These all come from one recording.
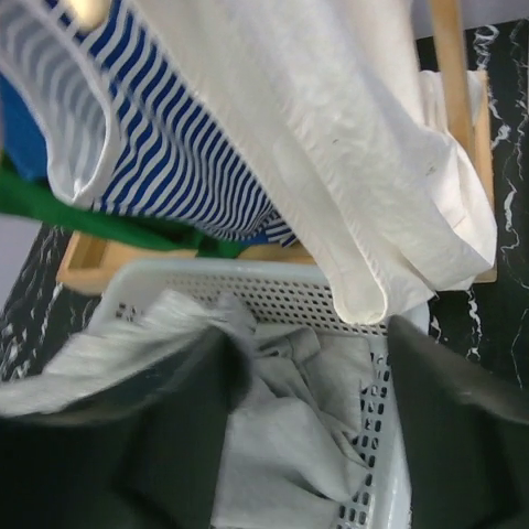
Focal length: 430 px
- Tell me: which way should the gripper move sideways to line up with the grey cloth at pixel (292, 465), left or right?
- Left.
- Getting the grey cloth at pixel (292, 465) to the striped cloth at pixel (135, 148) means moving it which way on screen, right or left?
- Left.
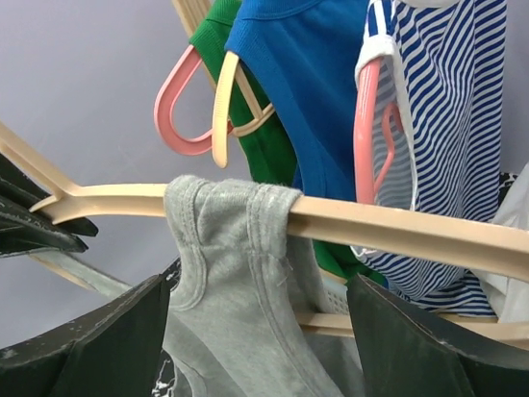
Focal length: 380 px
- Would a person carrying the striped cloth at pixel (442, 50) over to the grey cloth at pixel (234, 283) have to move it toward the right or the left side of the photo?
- Left.
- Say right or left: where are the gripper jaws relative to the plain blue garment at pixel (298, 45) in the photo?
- Left.
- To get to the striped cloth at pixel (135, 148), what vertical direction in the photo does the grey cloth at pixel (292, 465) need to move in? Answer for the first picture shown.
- Up.
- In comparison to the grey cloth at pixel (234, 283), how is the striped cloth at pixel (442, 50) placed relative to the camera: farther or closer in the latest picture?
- Farther.
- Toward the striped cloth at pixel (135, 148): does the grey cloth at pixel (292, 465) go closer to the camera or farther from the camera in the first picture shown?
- Closer.
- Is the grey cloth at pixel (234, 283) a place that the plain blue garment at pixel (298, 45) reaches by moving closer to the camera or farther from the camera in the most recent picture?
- Closer.
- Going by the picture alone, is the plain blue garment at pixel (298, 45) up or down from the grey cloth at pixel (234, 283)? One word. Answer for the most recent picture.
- Up.
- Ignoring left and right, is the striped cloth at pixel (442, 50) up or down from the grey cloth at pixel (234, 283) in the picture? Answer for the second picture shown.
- Up.
